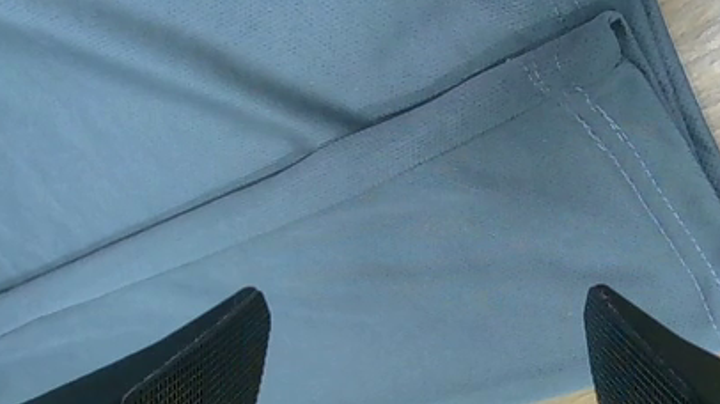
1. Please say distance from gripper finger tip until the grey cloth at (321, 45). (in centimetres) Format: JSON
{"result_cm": 9.3}
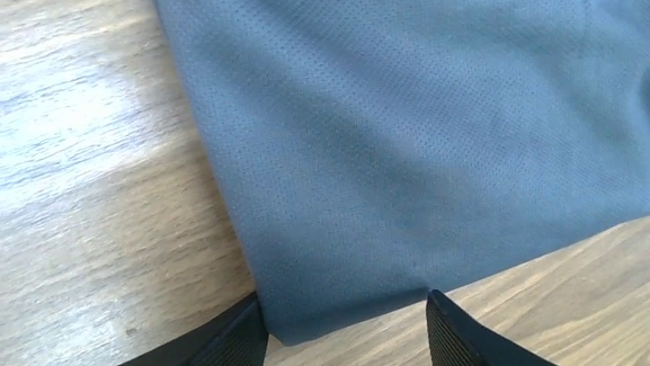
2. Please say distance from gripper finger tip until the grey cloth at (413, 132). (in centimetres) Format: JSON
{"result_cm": 6.0}
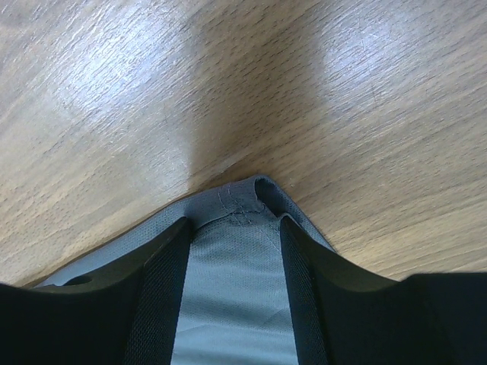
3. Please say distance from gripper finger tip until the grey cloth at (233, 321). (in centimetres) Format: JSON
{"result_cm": 9.5}
